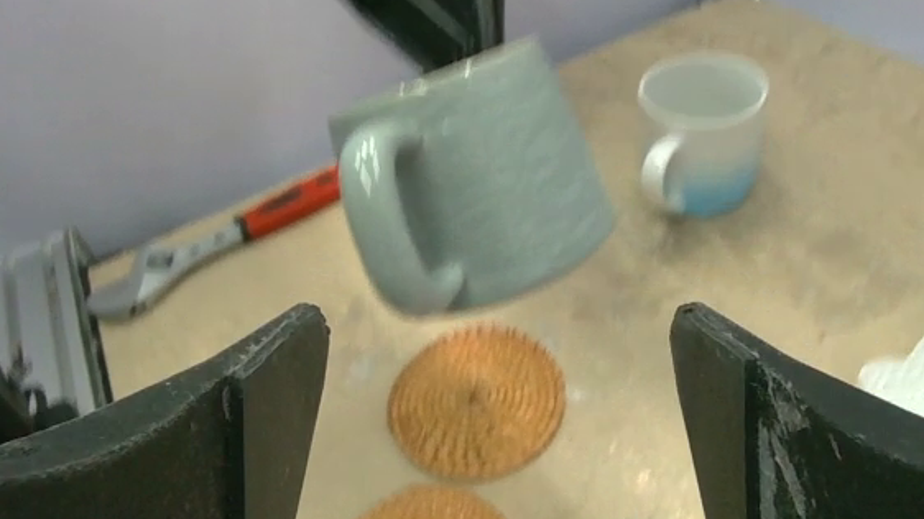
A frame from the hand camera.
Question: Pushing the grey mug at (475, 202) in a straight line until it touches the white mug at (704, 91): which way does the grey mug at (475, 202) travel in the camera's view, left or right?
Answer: right

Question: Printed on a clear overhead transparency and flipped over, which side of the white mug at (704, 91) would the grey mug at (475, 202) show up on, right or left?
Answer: right

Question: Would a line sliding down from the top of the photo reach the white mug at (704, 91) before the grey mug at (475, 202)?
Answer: yes

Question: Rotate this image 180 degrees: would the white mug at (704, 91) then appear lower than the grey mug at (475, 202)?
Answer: yes

